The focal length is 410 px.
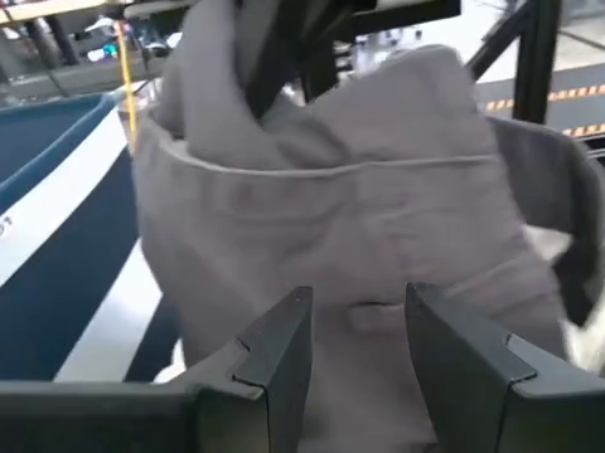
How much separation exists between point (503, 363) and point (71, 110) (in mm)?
349

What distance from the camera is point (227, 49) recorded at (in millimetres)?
136

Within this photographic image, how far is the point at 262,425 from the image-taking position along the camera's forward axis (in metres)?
0.052

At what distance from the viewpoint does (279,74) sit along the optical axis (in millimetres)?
133

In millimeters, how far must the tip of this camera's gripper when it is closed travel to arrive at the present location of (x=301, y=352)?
33

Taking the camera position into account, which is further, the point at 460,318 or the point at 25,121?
the point at 25,121

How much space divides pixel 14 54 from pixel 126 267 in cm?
246.5

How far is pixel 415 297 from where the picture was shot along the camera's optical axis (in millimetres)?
94

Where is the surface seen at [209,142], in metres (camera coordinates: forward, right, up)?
(0.132, -0.029, 0.027)

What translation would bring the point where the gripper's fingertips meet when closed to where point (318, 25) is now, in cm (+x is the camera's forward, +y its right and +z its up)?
(3.6, -1.2, 9.1)

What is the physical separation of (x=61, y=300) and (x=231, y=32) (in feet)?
0.585

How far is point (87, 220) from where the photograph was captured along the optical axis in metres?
0.259

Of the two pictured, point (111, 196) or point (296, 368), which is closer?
point (296, 368)

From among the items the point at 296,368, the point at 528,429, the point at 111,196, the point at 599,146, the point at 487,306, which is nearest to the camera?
the point at 528,429

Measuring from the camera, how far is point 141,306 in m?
0.323

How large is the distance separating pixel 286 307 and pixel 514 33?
0.529 meters

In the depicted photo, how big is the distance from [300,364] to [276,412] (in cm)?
1.9

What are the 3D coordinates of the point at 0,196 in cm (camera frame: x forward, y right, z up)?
(19.5, -13.8, 1.4)

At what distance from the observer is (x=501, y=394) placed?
5.8cm

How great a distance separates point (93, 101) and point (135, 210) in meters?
0.086

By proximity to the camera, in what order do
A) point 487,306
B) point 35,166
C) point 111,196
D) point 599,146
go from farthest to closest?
point 599,146 → point 111,196 → point 35,166 → point 487,306

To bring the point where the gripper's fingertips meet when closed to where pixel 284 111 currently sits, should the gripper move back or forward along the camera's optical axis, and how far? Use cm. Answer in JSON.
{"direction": "forward", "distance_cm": 2.5}

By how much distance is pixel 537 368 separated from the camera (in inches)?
2.33

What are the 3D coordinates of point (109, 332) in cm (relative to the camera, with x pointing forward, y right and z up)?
(27.7, -12.8, -7.1)

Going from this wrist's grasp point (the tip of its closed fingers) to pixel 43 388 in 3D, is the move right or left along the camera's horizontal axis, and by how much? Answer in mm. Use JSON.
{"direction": "left", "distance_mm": 39}

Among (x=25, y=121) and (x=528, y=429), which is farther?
(x=25, y=121)

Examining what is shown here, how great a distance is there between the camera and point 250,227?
0.436ft
